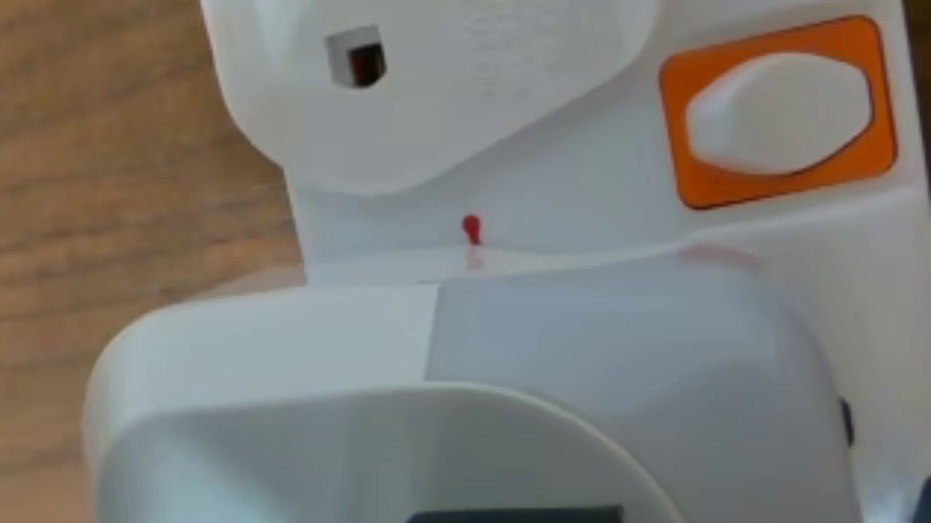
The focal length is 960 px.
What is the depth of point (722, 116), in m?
0.09
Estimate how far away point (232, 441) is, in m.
0.08
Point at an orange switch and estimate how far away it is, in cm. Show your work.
Position in the image: (764, 72)
Opposite edges: (668, 133), (889, 92)
Size in pixels = √((889 − 668)² + (133 − 92)²) = 225 px
Actual size ≈ 2.2 cm
Depth = focal length × actual size ÷ size in pixels = 960 × 2.2 ÷ 225 = 9.4 cm
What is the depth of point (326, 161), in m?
0.11
